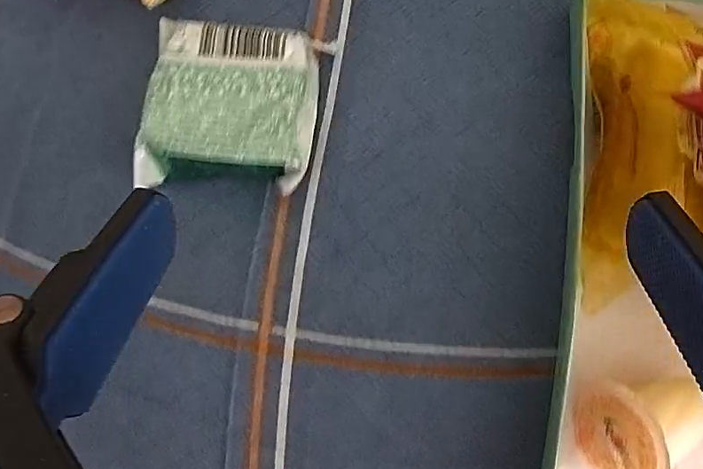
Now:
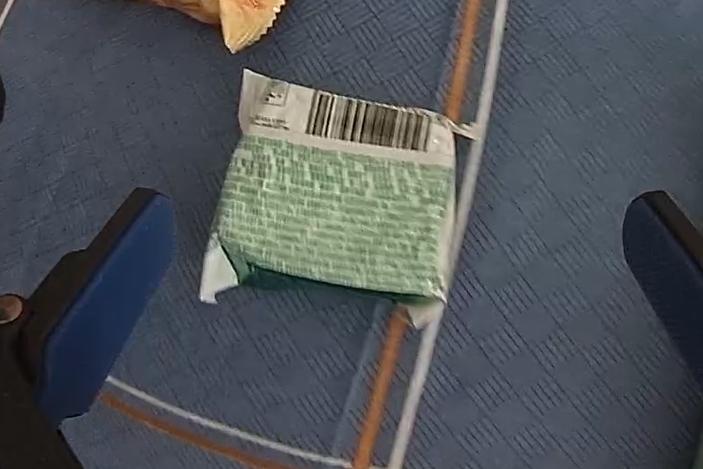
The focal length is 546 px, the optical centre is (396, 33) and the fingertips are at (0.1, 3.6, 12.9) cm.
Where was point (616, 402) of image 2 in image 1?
[470, 264]
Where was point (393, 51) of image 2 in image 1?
out of view
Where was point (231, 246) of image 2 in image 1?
[149, 142]
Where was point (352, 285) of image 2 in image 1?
[234, 162]
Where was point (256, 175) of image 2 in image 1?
[165, 89]
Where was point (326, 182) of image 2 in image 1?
[214, 87]
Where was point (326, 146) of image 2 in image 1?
[213, 62]
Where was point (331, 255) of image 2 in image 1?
[218, 140]
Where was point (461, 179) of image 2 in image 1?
[326, 84]
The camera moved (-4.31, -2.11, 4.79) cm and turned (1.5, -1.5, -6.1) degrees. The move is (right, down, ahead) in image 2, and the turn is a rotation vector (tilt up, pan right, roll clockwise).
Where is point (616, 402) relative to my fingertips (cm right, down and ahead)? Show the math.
In image 1: (470, 264)
Lens distortion: too large to triangulate
Depth ≈ 12.5 cm
Right of the camera ≈ 6.5 cm
Down from the camera ≈ 11.0 cm
Offset = (right, down, depth) - fingertips = (6.5, 11.0, 12.5) - (0.1, 3.6, 12.9) = (6.4, 7.4, -0.4) cm
Is that point where the fingertips would close? no
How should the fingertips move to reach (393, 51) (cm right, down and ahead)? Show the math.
In image 1: out of view, so can't triangulate
Depth ≈ 17.7 cm
Right of the camera = (x - centre x) × depth / focal length = (393 - 396) × 17.7 / 546 = -0.1 cm
Down from the camera = (y - centre y) × depth / focal length = (51 - 33) × 17.7 / 546 = 0.6 cm
Offset = (right, down, depth) - fingertips = (-0.1, 0.6, 17.7) - (0.1, 3.6, 12.9) = (-0.2, -3.0, 4.8) cm
Is that point where the fingertips would close? no
